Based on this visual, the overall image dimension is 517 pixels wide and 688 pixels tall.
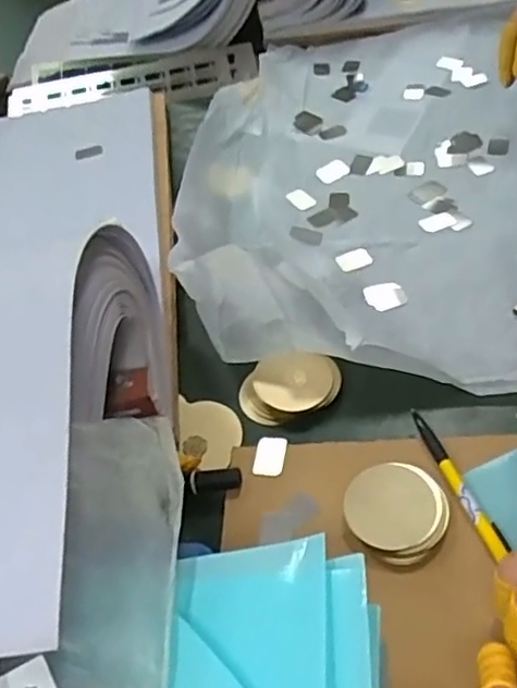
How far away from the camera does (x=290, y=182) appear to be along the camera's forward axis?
70.7 cm

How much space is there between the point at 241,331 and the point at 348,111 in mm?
400

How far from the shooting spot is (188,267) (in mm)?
556

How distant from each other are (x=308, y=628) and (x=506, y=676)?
107mm

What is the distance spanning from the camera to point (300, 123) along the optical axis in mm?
774

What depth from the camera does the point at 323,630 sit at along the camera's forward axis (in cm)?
32.0

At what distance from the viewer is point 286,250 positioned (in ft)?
2.019

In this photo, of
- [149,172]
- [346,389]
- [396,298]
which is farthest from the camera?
[149,172]

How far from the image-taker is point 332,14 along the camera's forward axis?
84.0cm

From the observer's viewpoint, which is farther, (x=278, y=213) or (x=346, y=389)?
(x=278, y=213)

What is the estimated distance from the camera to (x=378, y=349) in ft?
1.595

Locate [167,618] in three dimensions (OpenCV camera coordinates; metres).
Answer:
(-0.049, 0.149, 0.355)

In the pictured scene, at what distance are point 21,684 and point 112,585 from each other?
62 millimetres

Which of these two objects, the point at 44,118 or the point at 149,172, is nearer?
the point at 149,172

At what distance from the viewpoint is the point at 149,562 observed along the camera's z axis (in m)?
0.368

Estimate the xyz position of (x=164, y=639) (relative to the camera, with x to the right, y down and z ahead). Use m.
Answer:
(-0.050, 0.158, 0.348)

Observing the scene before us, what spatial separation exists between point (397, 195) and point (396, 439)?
1.003 feet

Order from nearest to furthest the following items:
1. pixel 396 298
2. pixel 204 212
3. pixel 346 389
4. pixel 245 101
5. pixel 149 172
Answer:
1. pixel 346 389
2. pixel 396 298
3. pixel 204 212
4. pixel 149 172
5. pixel 245 101

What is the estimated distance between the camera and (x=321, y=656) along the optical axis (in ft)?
1.026

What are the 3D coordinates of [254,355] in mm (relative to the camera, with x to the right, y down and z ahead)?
(-3, 9, 515)

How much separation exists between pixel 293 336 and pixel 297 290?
0.078 metres

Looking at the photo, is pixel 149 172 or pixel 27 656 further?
pixel 149 172
